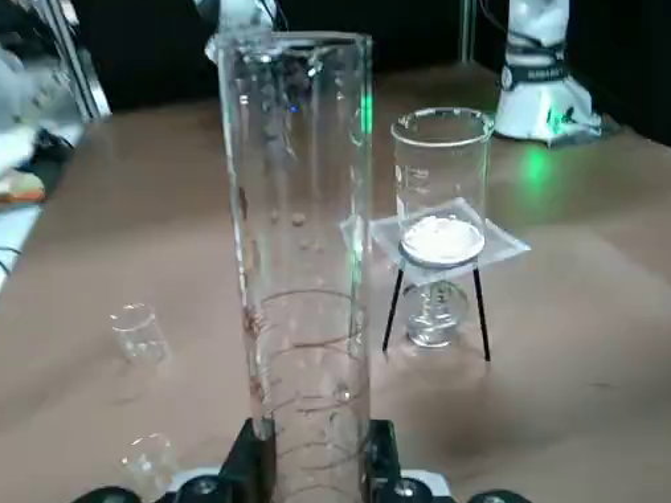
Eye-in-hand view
Between the spot at pixel (630,395) and the graduated cylinder at pixel (302,260), which is nearer the lens?

the graduated cylinder at pixel (302,260)

How far off is the spot at pixel (93,111) from whoever took this picture? Round it.

146 cm

nearer the camera? the spot at pixel (589,293) or the spot at pixel (167,286)

the spot at pixel (589,293)

At what distance from the camera does the spot at pixel (82,448) appear? Round it.

50 cm

Of the spot at pixel (84,295) and the spot at pixel (347,272), which has the smaller depth?

the spot at pixel (347,272)

Quick check: how far is the spot at pixel (589,293) from the graduated cylinder at pixel (302,260)? Round it.

60 cm

